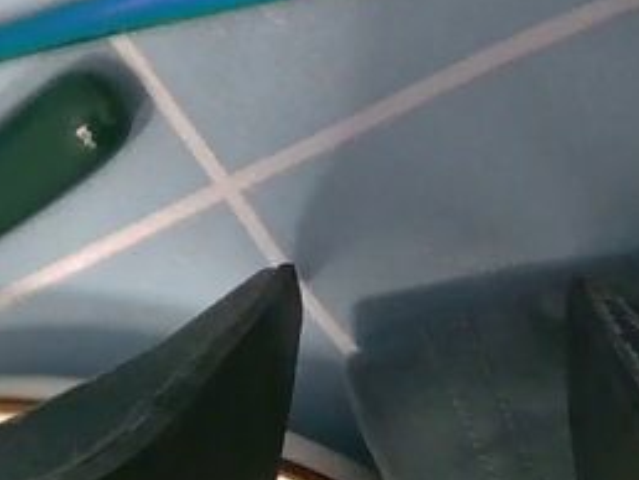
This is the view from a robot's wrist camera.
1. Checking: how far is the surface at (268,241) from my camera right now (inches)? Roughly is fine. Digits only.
6
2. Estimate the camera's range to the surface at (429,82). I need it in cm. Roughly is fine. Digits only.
14
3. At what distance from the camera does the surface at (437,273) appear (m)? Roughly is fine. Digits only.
0.15
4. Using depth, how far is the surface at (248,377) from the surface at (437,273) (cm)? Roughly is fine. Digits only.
4
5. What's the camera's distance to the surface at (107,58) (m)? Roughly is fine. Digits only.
0.15
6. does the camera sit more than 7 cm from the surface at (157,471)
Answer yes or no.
yes
